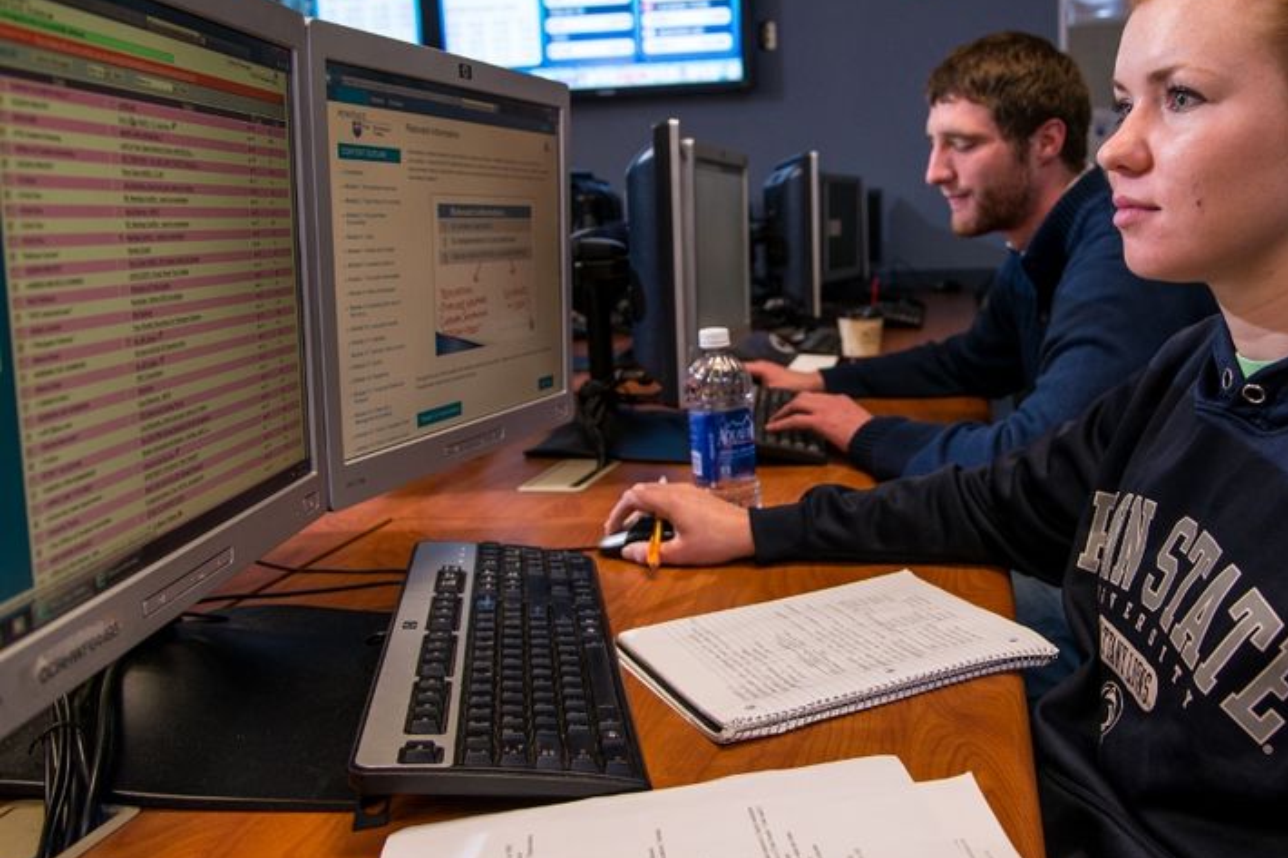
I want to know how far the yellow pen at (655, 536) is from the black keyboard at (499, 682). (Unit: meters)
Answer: around 0.34 m
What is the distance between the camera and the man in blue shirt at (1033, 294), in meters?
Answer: around 2.20 m
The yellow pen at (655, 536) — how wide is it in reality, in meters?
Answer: around 0.01 m
